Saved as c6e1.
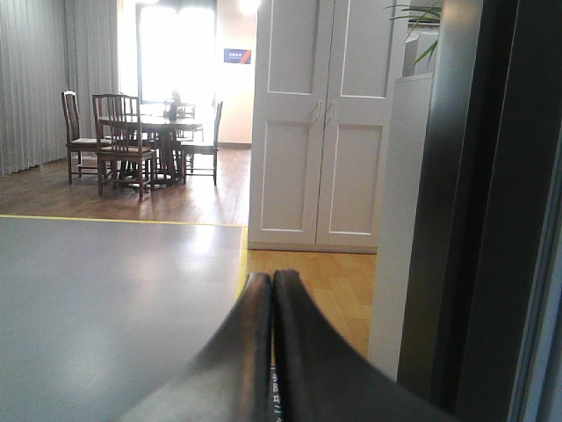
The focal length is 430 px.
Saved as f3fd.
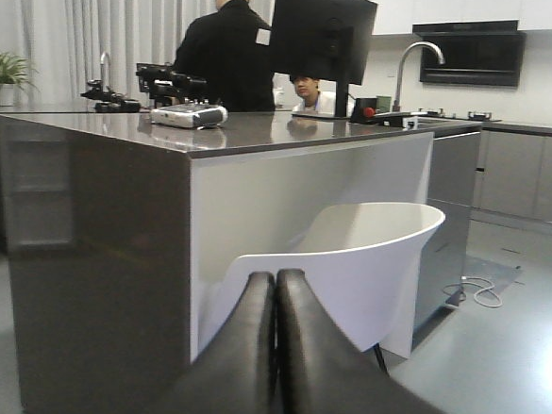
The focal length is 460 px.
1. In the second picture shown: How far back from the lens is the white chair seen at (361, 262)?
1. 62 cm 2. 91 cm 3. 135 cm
2.
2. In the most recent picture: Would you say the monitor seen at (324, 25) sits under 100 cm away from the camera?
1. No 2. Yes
1.
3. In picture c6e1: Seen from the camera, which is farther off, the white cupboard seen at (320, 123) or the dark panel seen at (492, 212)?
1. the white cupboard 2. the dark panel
1.
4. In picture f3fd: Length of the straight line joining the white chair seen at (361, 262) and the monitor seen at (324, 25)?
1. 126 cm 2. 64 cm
1.
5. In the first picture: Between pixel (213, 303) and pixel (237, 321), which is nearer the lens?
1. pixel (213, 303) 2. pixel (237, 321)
2.
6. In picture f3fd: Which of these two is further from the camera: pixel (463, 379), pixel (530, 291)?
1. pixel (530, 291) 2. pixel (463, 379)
1.
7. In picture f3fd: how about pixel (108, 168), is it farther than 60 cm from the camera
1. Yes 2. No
1.
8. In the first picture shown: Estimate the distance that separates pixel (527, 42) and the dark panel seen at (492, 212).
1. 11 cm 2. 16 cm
1.
